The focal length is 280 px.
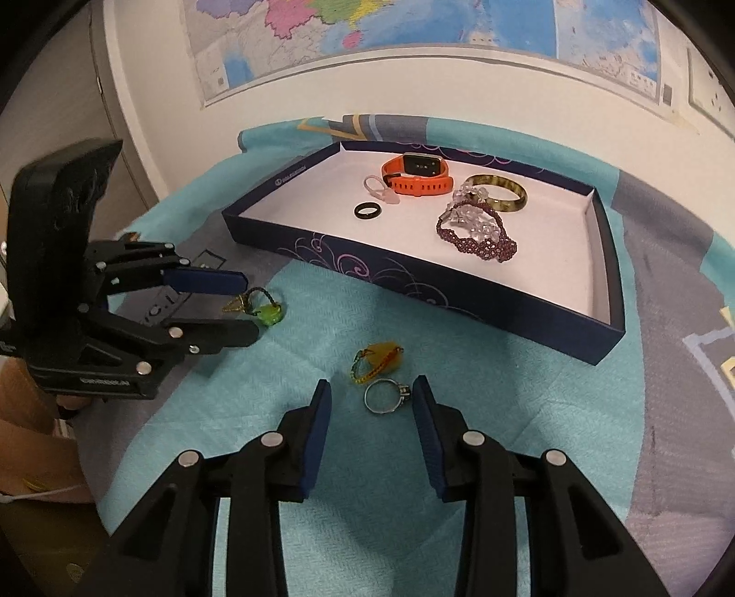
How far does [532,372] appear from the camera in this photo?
0.403ft

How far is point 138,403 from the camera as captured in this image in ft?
0.44

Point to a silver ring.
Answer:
(386, 397)

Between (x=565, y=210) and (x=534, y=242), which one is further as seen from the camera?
(x=565, y=210)

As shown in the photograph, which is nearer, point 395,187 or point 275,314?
point 275,314

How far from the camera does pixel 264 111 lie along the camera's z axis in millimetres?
433

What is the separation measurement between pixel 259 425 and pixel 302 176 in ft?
0.83

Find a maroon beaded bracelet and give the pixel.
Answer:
(477, 239)

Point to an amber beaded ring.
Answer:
(378, 361)

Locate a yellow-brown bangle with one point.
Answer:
(498, 193)

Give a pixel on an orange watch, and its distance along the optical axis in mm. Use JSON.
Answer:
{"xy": [415, 177], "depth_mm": 224}

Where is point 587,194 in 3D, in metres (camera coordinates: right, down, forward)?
(0.209, -0.119, 0.191)

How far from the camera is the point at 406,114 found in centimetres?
32.1

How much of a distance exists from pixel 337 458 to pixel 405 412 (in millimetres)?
37

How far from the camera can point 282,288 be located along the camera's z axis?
0.604ft

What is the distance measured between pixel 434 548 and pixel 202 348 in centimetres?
14.2

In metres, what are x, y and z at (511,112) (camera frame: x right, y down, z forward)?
(0.173, -0.250, 0.244)

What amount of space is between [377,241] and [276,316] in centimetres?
9.1

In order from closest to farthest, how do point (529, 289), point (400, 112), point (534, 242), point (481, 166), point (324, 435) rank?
point (324, 435)
point (529, 289)
point (534, 242)
point (481, 166)
point (400, 112)

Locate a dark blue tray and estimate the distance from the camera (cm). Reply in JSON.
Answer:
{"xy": [459, 299], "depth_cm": 14.2}

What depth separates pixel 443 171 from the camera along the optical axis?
0.24 metres

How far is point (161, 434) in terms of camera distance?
0.12 m

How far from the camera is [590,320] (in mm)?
101
